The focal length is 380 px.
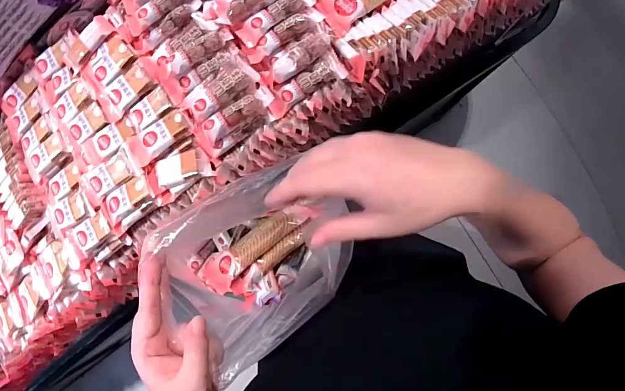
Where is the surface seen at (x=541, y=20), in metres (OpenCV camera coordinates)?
(0.468, -0.370, 0.634)

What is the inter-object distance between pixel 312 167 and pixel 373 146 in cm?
4.1

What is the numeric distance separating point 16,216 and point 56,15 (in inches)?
8.94

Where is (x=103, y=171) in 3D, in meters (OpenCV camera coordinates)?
(-0.202, -0.024, 0.331)

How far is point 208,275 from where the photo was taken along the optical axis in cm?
46.0

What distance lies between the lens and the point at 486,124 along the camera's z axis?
4.199 ft

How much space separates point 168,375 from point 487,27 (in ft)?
1.75

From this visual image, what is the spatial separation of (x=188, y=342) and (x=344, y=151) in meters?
0.17

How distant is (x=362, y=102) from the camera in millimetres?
425

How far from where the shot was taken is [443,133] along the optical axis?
134.9cm

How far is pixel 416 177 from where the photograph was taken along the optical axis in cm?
21.8

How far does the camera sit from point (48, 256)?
0.35 metres

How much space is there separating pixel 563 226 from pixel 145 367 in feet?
1.20

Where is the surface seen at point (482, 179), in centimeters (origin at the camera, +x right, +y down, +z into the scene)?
(10.7, -1.1, 22.6)

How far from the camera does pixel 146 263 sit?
246mm

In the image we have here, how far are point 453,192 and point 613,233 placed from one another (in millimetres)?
1560

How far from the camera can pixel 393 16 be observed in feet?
1.19

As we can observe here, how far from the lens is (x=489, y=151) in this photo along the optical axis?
1237 mm
